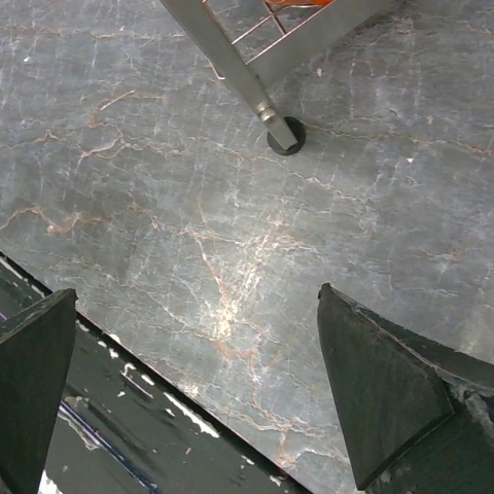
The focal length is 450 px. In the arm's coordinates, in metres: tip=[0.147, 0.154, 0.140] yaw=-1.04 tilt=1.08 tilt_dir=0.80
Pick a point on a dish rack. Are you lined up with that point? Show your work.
Dish rack: at (249, 71)
Going straight down, the gripper lands at: (297, 302)
Gap right in the image: about 0.008 m, after correcting for the viewing angle (in raw pixels, the point is left of the landing spot)
Gap up in the image: about 0.096 m
Image right, in the arm's axes = (cos(yaw), sin(yaw)) = (cos(-1.04), sin(-1.04)) = (0.506, -0.862)
Image up, in the arm's axes = (-sin(yaw), cos(yaw)) = (0.862, 0.506)
Move = gap right * image right + gap up * image up = 0.008 * (0.506, -0.862) + 0.096 * (0.862, 0.506) = (0.087, 0.042) m
New position = tip + move = (0.147, 0.154) + (0.087, 0.042) = (0.234, 0.196) m
Length of the move = sqrt(0.087^2 + 0.042^2) = 0.097 m
Lined up (within 0.02 m)? 0.097 >= 0.02, so no
